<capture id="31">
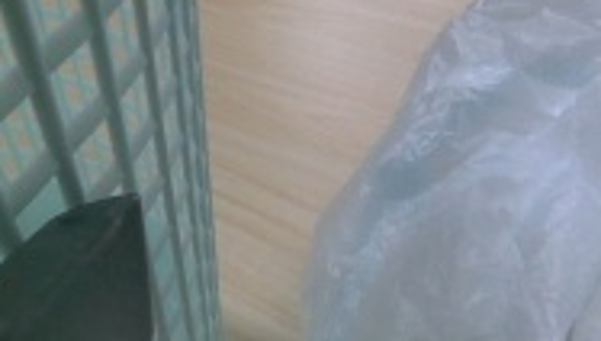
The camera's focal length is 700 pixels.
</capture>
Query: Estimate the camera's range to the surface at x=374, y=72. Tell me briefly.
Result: Close to 36.9 cm.
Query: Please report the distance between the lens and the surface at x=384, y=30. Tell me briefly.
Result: Depth: 39.6 cm.
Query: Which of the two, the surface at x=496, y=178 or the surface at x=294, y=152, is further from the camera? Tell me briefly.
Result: The surface at x=294, y=152, by depth.
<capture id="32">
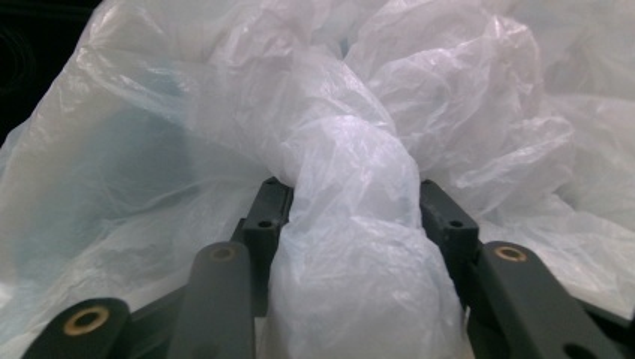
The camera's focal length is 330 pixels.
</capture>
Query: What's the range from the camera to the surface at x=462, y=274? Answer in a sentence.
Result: The camera is 8.5 cm from the surface at x=462, y=274.
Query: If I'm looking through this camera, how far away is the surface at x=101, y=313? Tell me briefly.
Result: Roughly 6.1 cm.
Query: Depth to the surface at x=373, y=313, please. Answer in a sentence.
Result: I'd say 7.4 cm.
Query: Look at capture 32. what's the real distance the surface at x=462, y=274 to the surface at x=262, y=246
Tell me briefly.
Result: ~5.3 cm
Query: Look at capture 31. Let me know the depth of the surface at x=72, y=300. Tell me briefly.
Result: 7.4 cm, roughly.
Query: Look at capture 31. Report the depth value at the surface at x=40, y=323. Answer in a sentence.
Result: It's roughly 6.8 cm from the lens.
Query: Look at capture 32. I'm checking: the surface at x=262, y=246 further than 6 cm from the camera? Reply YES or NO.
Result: YES
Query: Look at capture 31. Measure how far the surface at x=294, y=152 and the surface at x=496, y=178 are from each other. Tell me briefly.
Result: 13.2 cm
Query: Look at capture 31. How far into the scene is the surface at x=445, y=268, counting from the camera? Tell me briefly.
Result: Depth: 18.8 cm.
